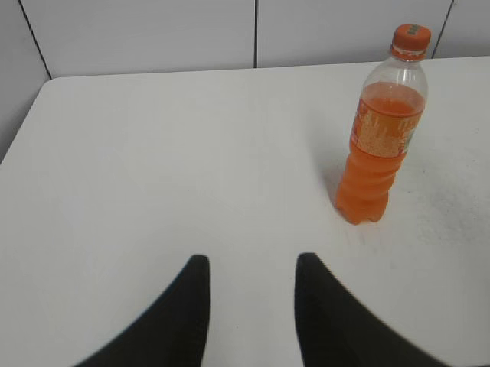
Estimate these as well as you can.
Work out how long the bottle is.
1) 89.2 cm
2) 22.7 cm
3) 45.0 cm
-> 2) 22.7 cm
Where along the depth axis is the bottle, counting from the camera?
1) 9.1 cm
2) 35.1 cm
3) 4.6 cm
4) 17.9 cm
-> 2) 35.1 cm
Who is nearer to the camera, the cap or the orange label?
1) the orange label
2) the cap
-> 2) the cap
